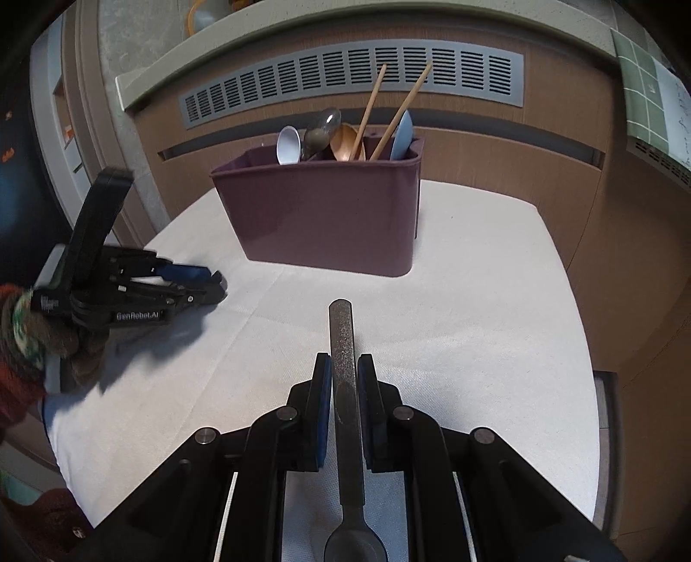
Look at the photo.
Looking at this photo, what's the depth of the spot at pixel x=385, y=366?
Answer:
Its depth is about 0.172 m.
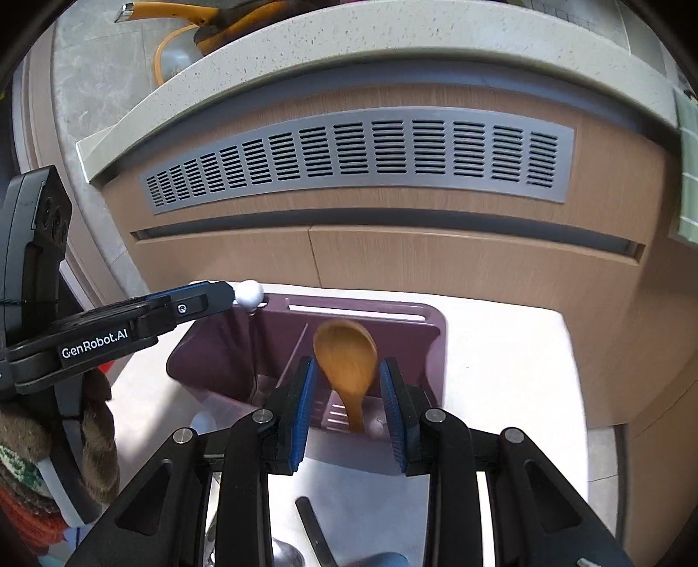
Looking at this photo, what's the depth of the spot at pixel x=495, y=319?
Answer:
Its depth is about 0.280 m.
